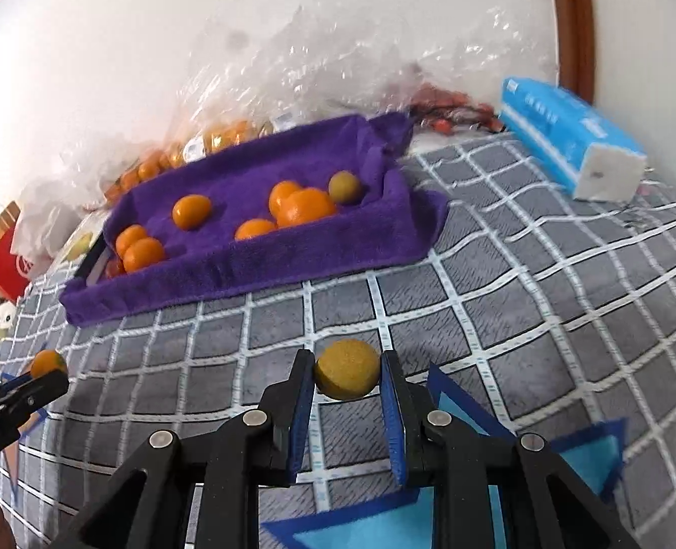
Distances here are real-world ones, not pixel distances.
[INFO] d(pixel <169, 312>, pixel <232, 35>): 15.2 in
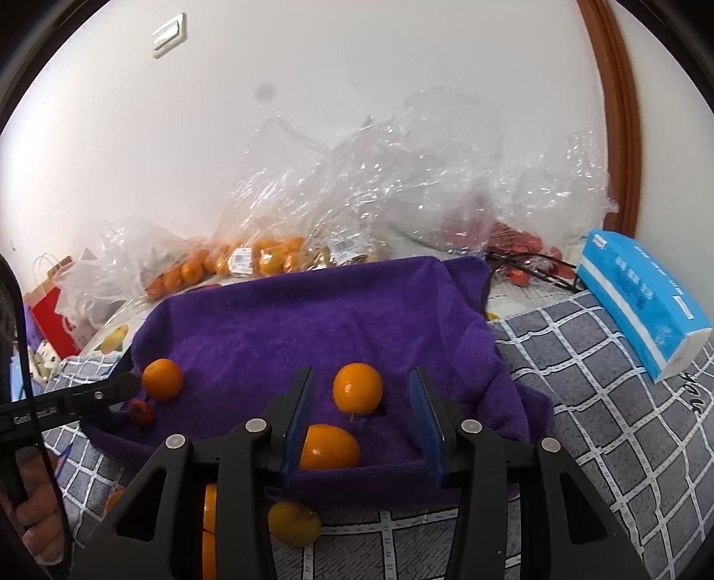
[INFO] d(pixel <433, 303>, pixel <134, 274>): 17.0 in
